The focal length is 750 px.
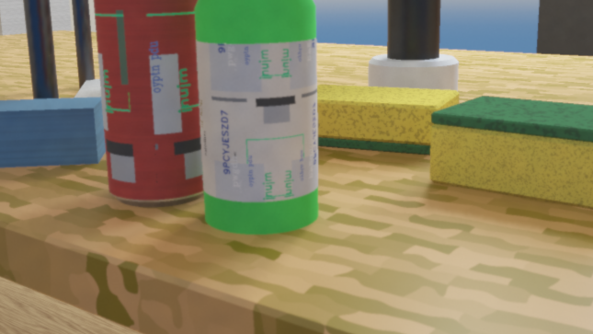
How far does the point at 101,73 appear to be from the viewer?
36.2cm

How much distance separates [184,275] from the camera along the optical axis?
0.939 feet

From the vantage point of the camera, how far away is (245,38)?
12.11 inches

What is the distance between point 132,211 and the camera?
0.365 meters

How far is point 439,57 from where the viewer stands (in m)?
0.664

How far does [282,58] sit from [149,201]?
0.345ft

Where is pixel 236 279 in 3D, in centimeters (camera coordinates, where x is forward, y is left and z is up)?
(28.2, 2.2, -4.2)

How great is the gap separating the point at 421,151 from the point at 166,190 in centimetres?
17.3

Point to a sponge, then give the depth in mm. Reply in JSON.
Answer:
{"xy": [379, 117], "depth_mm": 469}

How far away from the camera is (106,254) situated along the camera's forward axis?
0.309m

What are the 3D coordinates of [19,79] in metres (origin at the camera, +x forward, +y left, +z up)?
(0.842, 0.312, 0.098)

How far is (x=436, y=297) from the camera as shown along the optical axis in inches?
10.35

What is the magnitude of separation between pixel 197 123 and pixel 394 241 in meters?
0.116

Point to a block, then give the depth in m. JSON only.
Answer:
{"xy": [10, 133], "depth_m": 0.448}

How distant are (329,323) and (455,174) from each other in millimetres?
170

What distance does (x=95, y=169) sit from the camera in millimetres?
444

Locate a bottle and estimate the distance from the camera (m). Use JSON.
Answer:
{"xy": [257, 86], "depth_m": 0.312}
